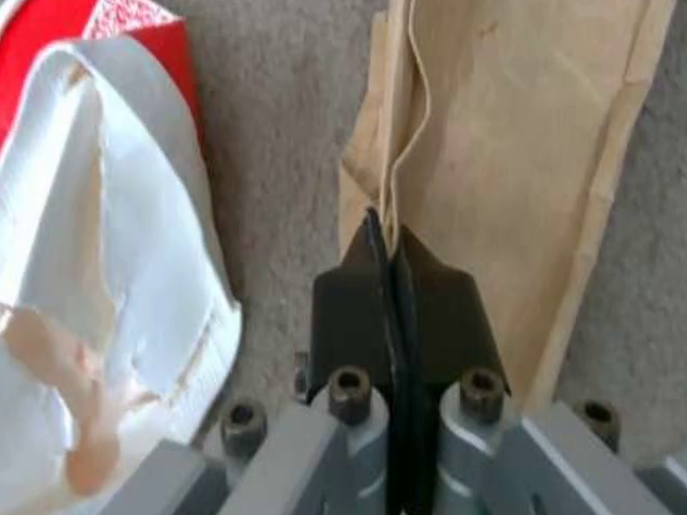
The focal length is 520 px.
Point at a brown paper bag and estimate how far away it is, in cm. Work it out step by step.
Position in the image: (517, 47)
Endpoints: (369, 71), (625, 149)
Apparent size = sqrt((625 - 369)**2 + (149 - 71)**2) = 268 px
Actual size ~ 7.7 cm
Depth = focal length * actual size / apparent size = 520 * 7.7 / 268 = 14.9 cm
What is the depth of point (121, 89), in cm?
13.4
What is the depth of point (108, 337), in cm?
14.5
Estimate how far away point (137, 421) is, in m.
0.15
